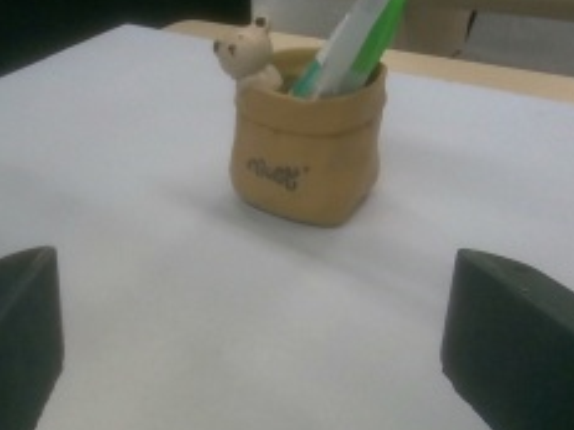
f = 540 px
### depth check: the surface at (21,207) vs the surface at (324,90), which is farther
(A) the surface at (324,90)
(B) the surface at (21,207)
(B) the surface at (21,207)

### depth check: the surface at (495,90) vs the surface at (152,167), which is farther
(A) the surface at (495,90)
(B) the surface at (152,167)
(A) the surface at (495,90)

### depth check: the surface at (162,361) vs the surface at (160,202), which is farther
(A) the surface at (162,361)
(B) the surface at (160,202)
(B) the surface at (160,202)

